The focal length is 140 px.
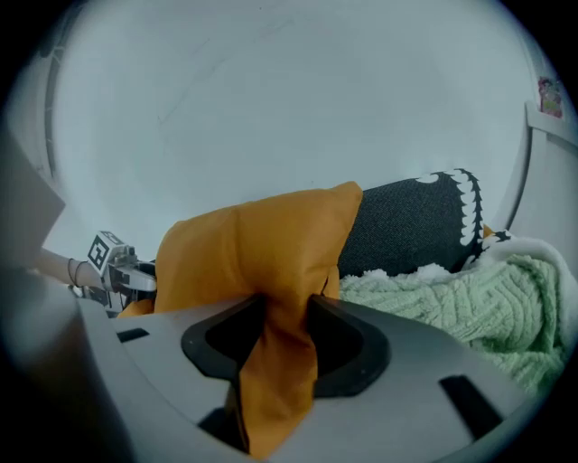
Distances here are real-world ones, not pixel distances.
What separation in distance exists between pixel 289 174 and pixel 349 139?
11.1 cm

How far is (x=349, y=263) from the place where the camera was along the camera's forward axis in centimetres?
19.9

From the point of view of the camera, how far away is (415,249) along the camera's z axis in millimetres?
164

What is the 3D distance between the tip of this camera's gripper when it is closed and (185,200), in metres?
0.32

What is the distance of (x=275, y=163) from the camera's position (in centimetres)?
21.3

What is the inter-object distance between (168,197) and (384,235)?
1.566 feet

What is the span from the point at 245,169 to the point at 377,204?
0.742ft

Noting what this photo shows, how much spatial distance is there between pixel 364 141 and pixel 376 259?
18.3 cm

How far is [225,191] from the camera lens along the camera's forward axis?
0.829 feet

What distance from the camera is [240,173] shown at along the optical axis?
0.23 metres

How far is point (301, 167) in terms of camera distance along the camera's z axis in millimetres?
212

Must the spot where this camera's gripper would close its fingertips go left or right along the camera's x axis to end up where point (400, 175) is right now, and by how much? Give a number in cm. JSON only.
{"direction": "right", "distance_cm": 19.9}

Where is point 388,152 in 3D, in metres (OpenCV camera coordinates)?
(0.160, -0.124, 0.172)

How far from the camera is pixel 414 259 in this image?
6.55 inches

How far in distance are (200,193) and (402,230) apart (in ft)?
1.26

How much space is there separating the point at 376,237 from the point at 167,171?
456mm

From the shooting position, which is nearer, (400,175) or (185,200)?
(400,175)

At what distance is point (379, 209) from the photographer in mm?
178

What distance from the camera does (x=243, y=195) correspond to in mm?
253

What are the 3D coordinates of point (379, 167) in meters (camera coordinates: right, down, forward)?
(0.149, -0.102, 0.189)

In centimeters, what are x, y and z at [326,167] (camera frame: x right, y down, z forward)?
(6.1, -10.0, 20.5)
